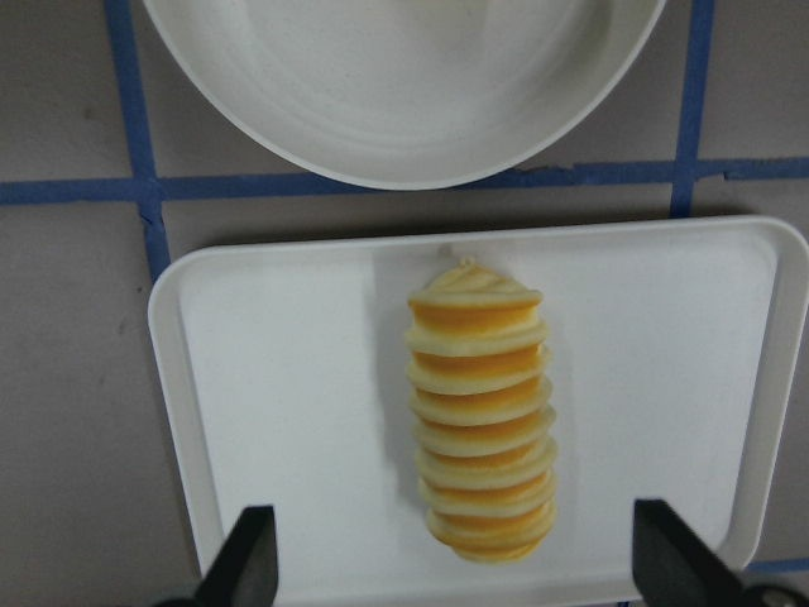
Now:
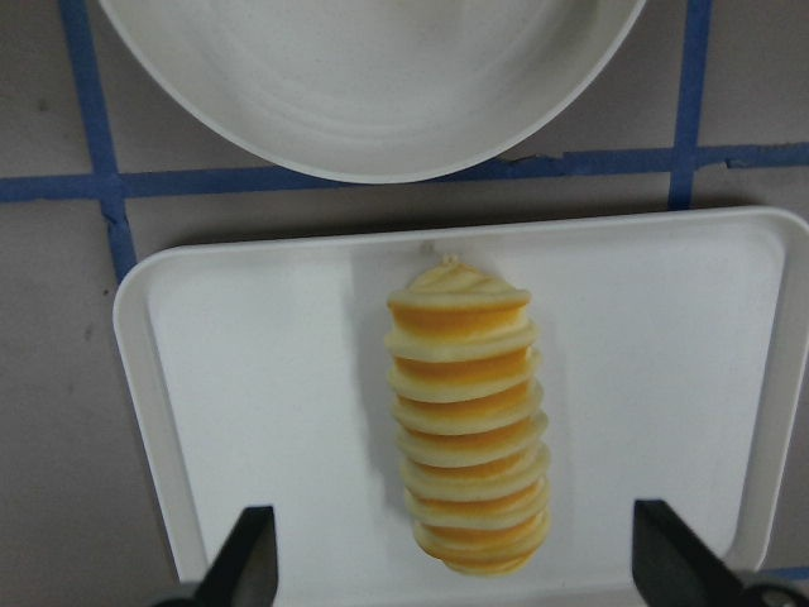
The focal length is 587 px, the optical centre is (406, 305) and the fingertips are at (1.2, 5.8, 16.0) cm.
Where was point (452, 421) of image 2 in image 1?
[467, 413]
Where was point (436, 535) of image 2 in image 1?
[448, 523]
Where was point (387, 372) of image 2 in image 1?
[406, 367]
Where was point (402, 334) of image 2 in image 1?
[422, 330]
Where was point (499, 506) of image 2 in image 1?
[510, 494]
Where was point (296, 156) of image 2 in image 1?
[326, 163]
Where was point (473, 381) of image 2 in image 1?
[488, 374]
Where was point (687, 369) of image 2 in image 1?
[685, 368]
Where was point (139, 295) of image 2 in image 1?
[172, 293]
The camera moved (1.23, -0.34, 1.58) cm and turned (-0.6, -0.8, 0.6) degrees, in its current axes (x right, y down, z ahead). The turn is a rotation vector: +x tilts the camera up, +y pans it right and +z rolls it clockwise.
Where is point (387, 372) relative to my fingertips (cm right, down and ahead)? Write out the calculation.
Same point in image 1: (406, 367)
Lens distortion: small
With the camera's turn undone = (406, 367) rotated by (0.6, 0.8, -0.6) degrees = (415, 361)
Disparity in x = 415 − 387 = 28 px
Pixels from centre = 415 − 406 = 9 px
Depth = (focal length × move right − pixels from centre × move ahead) ÷ disparity = (587 × 1.23 − 9 × 1.58) ÷ 28 = (722.01 − 14.22) ÷ 28 = 707.79 ÷ 28 = 25.3 cm
Right of the camera = (x − centre x) × depth ÷ focal length = (387 − 406) × 25.3 ÷ 587 = -0.8 cm
Down from the camera = (y − centre y) × depth ÷ focal length = (372 − 305) × 25.3 ÷ 587 = 2.9 cm
From the fingertips = (right, down, depth) − fingertips = (-0.8, 2.9, 25.3) − (1.2, 5.8, 16.0) = (-2.0, -2.9, 9.3) cm
Between the fingers? no
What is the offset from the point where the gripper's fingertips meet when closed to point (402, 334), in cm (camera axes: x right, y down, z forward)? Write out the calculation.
Same point in image 1: (422, 330)
Lens distortion: small
With the camera's turn undone = (422, 330) rotated by (0.6, 0.8, -0.6) degrees = (430, 324)
Disparity in x = 430 − 402 = 28 px
Pixels from centre = 430 − 406 = 24 px
Depth = (focal length × move right − pixels from centre × move ahead) ÷ disparity = (587 × 1.23 − 24 × 1.58) ÷ 28 = (722.01 − 37.92) ÷ 28 = 684.09 ÷ 28 = 24.4 cm
Right of the camera = (x − centre x) × depth ÷ focal length = (402 − 406) × 24.4 ÷ 587 = -0.2 cm
Down from the camera = (y − centre y) × depth ÷ focal length = (334 − 305) × 24.4 ÷ 587 = 1.2 cm
From the fingertips = (right, down, depth) − fingertips = (-0.2, 1.2, 24.4) − (1.2, 5.8, 16.0) = (-1.4, -4.6, 8.4) cm
Between the fingers? no
